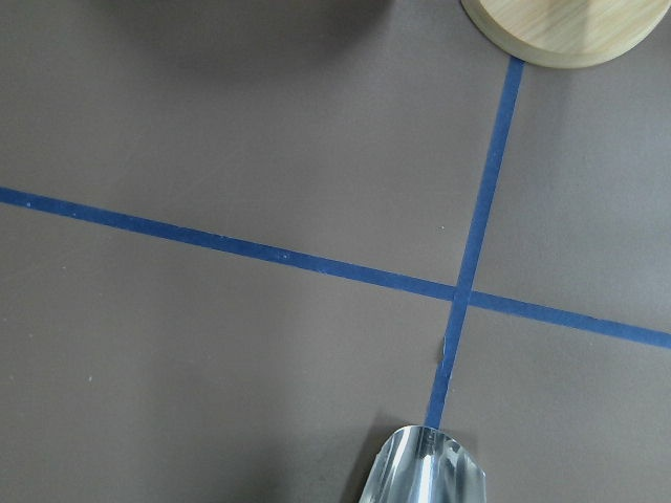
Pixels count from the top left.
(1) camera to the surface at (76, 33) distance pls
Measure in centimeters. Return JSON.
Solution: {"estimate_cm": 31.3}
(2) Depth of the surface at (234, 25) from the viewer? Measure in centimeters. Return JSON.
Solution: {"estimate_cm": 31.5}
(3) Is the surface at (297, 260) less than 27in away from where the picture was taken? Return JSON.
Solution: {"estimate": true}
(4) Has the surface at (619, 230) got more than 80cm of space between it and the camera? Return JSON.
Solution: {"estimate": false}
